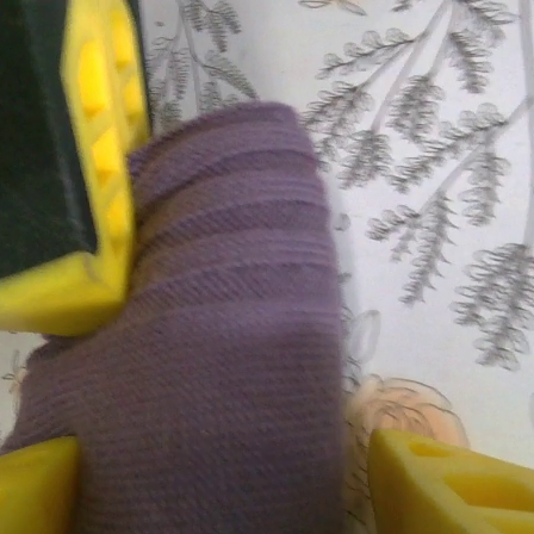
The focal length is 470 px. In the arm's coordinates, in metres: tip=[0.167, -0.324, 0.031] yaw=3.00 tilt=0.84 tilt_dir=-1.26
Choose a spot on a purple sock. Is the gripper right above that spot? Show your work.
Purple sock: pixel (213, 356)
Spot straight below the gripper: (226, 456)
Gap right in the image ≈ 0.008 m, after correcting for the viewing angle (in raw pixels, the point is left of the landing spot)
Gap up in the image ≈ 0.017 m
Image right, in the arm's axes = (cos(yaw), sin(yaw)) = (cos(3.00), sin(3.00)) = (-0.990, 0.141)
Image up, in the arm's axes = (-sin(yaw), cos(yaw)) = (-0.141, -0.990)
Move = gap right * image right + gap up * image up = 0.008 * (-0.990, 0.141) + 0.017 * (-0.141, -0.990) = (-0.010, -0.016) m
Target = tip + move = (0.167, -0.324) + (-0.010, -0.016) = (0.157, -0.340) m
Distance to move = sqrt((-0.010)^2 + (-0.016)^2) = 0.019 m
Lined up (within 0.02 m)? 0.019 < 0.02, so yes
